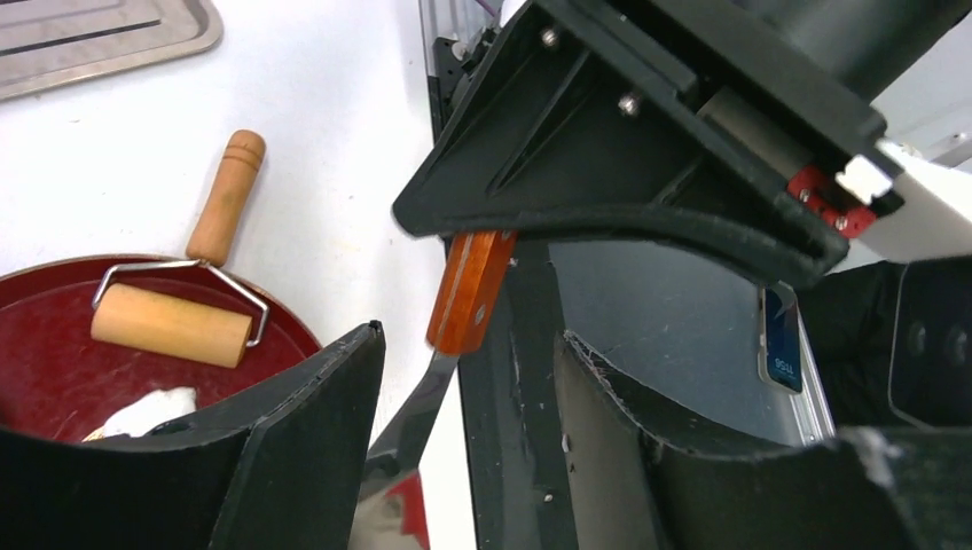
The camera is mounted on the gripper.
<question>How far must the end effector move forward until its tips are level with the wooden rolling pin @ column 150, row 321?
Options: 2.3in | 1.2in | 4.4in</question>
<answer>4.4in</answer>
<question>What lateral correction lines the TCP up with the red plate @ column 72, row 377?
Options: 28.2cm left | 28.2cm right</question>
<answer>28.2cm left</answer>
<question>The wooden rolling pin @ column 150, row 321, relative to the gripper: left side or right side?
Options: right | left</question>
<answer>left</answer>
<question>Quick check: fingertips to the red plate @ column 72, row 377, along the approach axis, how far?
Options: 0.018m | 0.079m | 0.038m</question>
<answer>0.079m</answer>
